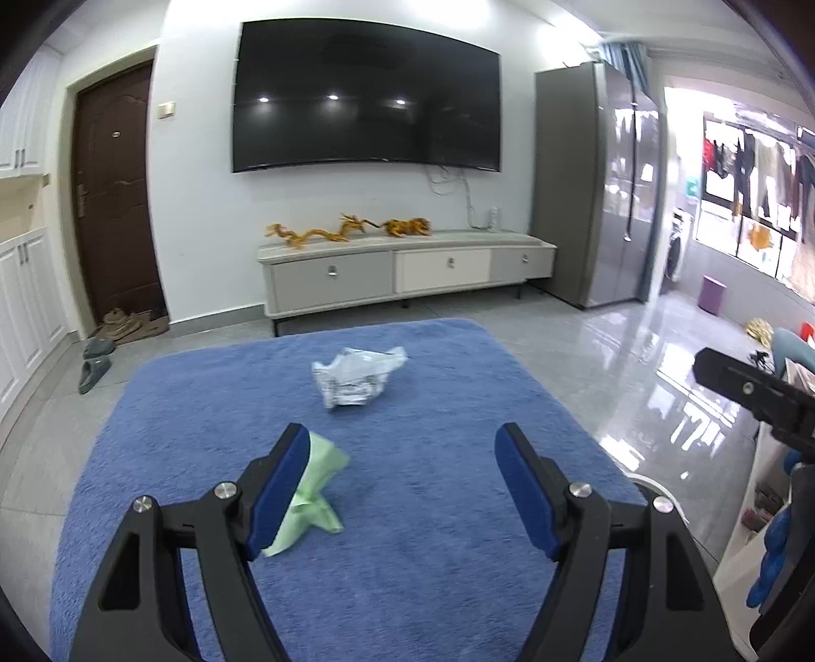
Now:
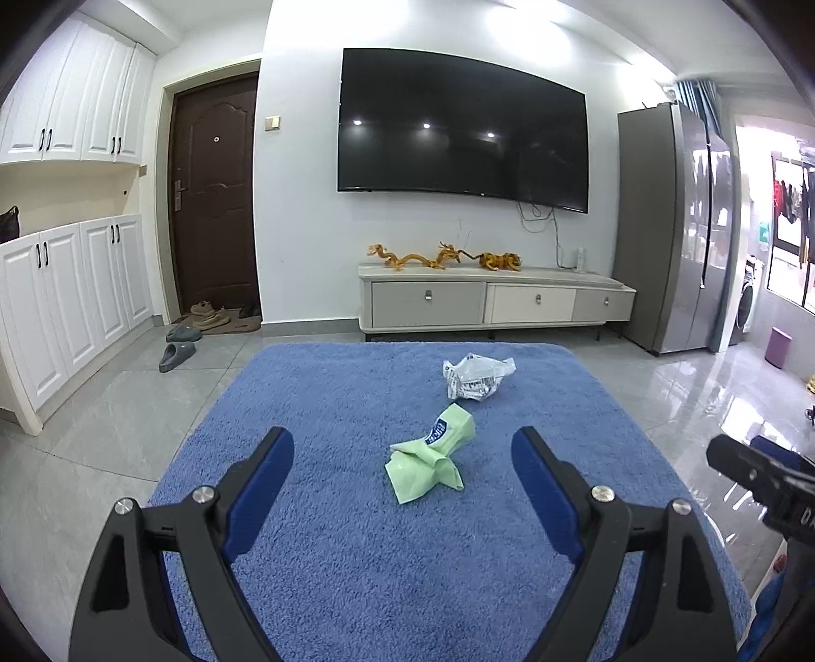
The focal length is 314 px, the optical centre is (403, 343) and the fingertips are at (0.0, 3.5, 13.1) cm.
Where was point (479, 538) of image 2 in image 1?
[365, 594]
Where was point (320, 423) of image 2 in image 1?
[187, 456]
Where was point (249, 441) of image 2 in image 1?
[123, 486]
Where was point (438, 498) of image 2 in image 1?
[312, 546]
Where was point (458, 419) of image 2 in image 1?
[317, 451]
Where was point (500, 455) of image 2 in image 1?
[388, 478]
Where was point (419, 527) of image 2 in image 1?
[293, 584]
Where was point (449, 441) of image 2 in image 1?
[310, 481]
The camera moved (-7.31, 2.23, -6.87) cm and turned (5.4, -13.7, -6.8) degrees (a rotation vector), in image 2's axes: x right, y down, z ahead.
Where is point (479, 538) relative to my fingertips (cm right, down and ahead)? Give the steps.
In image 1: (365, 594)
Lens distortion: too large to triangulate
Depth by eye ≈ 21.7 cm
Right of the camera ≈ 6.3 cm
Down from the camera ≈ 16.1 cm
From the fingertips = (right, down, depth) − fingertips = (6.3, 16.1, 21.7) − (0.0, 3.5, 13.1) = (6.3, 12.6, 8.6) cm
Would the fingertips close on that exact spot? no
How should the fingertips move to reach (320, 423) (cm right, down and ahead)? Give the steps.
In image 1: (187, 456)
Lens distortion: too large to triangulate
Depth by eye ≈ 35.7 cm
Right of the camera ≈ -9.9 cm
Down from the camera ≈ 9.7 cm
From the fingertips = (right, down, depth) − fingertips = (-9.9, 9.7, 35.7) − (0.0, 3.5, 13.1) = (-9.9, 6.2, 22.6) cm
Would the fingertips close on that exact spot? no
